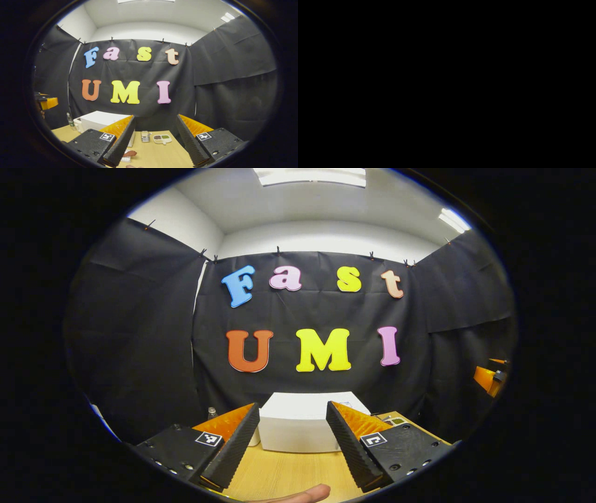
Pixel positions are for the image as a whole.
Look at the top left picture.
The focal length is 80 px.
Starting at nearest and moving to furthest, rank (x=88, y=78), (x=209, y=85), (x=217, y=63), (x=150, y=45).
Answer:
(x=217, y=63), (x=209, y=85), (x=88, y=78), (x=150, y=45)

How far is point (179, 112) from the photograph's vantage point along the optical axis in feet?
3.058

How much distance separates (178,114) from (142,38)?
1380 millimetres

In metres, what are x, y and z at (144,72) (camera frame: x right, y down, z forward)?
(-0.055, -0.162, 1.019)

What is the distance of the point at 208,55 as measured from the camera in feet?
2.415

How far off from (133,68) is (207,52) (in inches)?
38.42

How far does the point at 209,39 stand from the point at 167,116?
1.233m

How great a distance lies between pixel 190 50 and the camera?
1082 mm

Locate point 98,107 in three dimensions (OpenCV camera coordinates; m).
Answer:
(-0.651, 0.338, 0.862)

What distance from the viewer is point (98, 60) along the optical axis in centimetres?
95.4

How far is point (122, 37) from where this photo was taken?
1.078m

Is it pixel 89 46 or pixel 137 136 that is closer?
pixel 137 136

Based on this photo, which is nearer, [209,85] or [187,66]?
[209,85]

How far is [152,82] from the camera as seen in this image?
3.257 ft

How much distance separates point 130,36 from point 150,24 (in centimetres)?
94.0

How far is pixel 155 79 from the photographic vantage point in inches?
39.41

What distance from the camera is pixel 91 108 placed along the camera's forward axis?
83.7 centimetres
